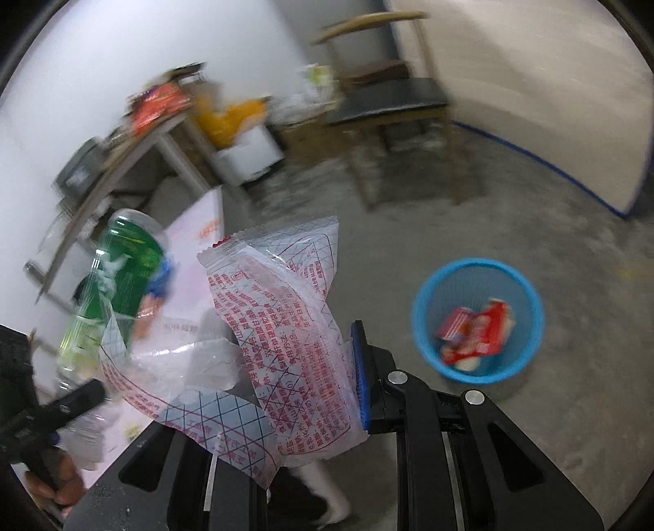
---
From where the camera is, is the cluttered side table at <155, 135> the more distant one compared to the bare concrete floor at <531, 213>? Nope
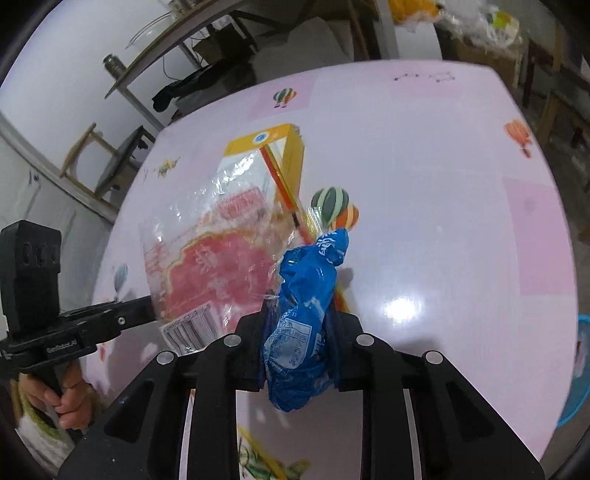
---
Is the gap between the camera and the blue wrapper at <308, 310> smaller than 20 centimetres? Yep
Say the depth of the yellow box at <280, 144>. Approx. 19.4 centimetres
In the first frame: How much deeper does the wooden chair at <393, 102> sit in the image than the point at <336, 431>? Approx. 51.7 centimetres
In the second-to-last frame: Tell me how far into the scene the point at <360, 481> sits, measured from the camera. Approx. 43.7 centimetres
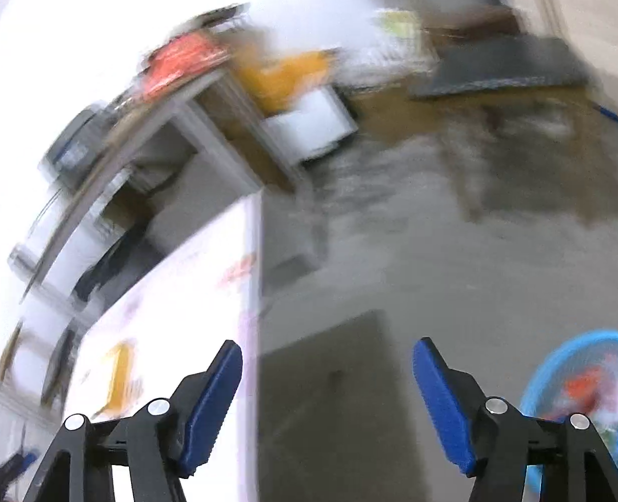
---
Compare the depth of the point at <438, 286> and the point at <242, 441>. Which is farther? The point at <438, 286>
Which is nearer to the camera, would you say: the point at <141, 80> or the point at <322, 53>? The point at <141, 80>
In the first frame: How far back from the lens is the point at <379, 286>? Approx. 74.8 centimetres
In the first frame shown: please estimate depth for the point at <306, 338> Approx. 9.0 centimetres
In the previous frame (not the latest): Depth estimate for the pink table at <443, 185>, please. Approx. 15.5 centimetres
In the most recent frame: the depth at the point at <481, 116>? Approx. 101.1 centimetres
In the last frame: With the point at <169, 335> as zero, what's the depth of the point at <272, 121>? Approx. 105.2 centimetres
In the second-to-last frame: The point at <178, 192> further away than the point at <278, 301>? Yep
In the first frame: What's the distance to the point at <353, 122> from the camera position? Approx. 64.3 centimetres
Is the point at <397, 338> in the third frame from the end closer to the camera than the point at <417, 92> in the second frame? Nope
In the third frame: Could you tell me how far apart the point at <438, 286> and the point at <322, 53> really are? Approx. 142.4 centimetres
